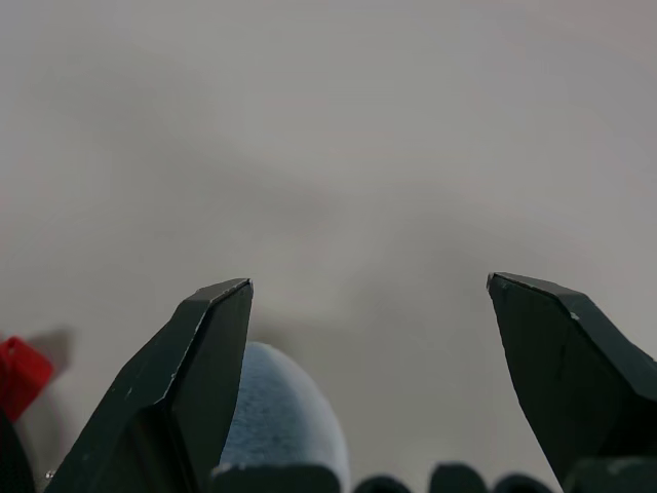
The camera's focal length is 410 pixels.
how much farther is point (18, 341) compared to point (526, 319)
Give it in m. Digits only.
0.068
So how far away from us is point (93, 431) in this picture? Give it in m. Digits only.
0.056
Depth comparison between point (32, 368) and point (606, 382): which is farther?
point (32, 368)
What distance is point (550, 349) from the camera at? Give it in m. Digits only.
0.075
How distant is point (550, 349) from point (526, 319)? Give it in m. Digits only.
0.011
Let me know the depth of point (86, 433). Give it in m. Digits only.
0.056
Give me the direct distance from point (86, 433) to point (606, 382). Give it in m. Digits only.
0.077
